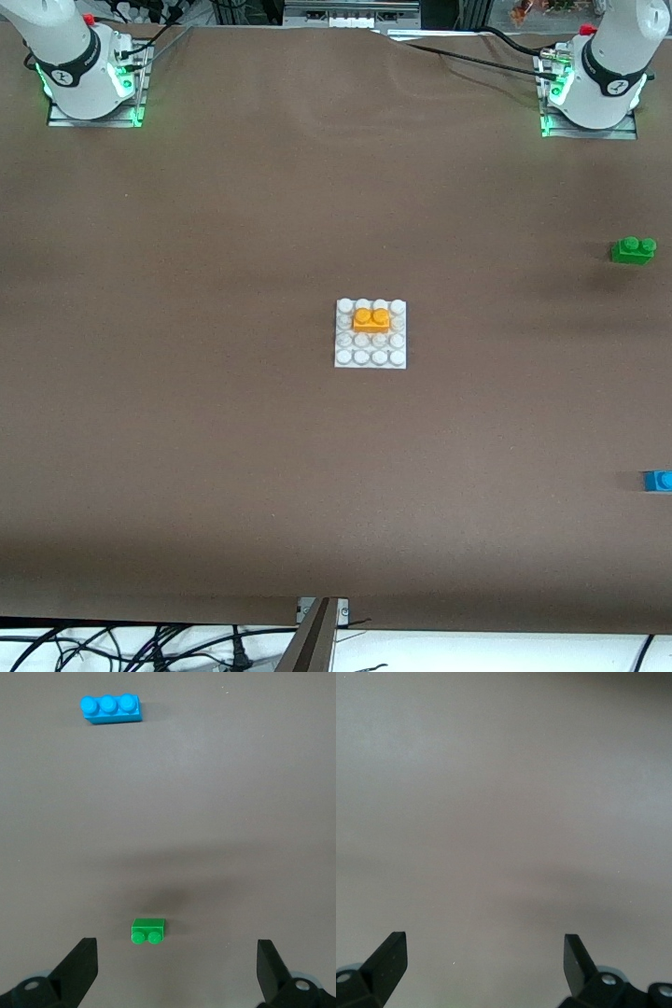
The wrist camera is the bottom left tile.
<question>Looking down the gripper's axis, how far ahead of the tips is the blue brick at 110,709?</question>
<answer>0.307 m</answer>
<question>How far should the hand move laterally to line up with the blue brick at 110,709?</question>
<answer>0.130 m left</answer>
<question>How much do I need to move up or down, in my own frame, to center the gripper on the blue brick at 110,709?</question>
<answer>0.258 m up</answer>
